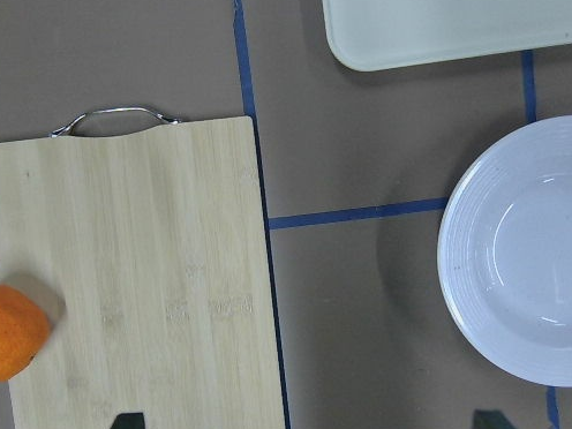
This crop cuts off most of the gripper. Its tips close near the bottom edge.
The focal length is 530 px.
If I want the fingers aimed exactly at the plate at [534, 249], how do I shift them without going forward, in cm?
Right: 22.0 centimeters; up: 1.0 centimeters.
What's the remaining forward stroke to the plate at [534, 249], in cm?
30.5 centimeters.
